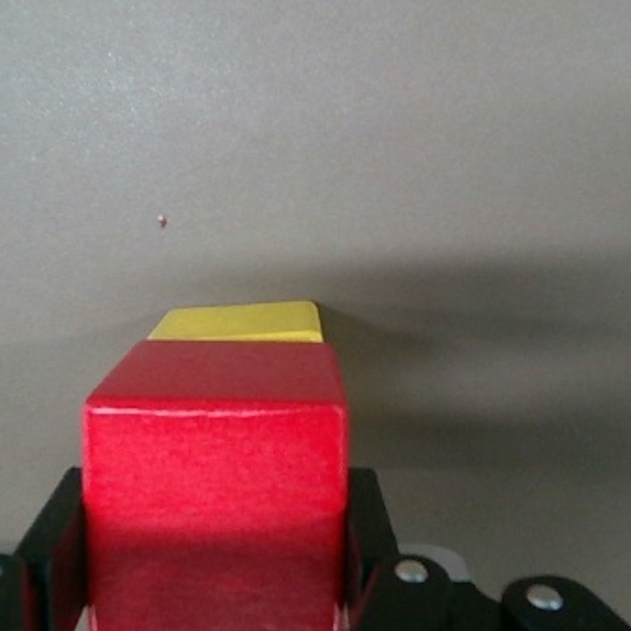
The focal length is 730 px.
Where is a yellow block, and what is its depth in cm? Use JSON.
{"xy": [238, 322], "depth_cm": 21.7}
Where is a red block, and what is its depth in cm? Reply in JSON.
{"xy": [210, 497], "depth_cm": 13.8}
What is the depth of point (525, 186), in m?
0.233
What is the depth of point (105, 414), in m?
0.138
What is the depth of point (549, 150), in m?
0.232
